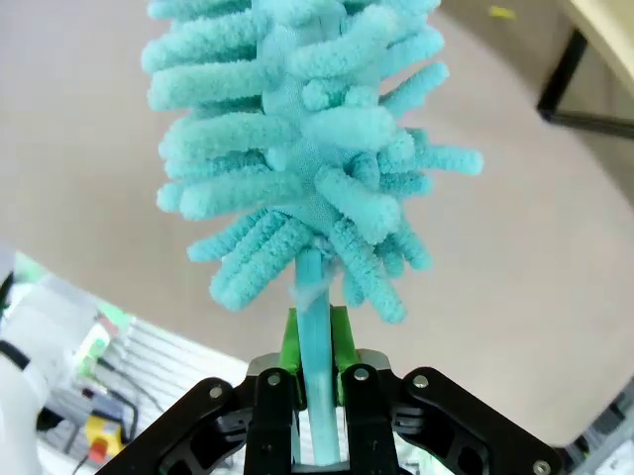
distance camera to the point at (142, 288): 0.34 metres
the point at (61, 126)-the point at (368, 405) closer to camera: the point at (368, 405)
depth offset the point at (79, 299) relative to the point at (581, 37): 0.20 metres
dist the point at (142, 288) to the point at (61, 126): 0.19 metres
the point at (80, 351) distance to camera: 0.44 metres
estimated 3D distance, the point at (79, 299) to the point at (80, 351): 0.08 metres
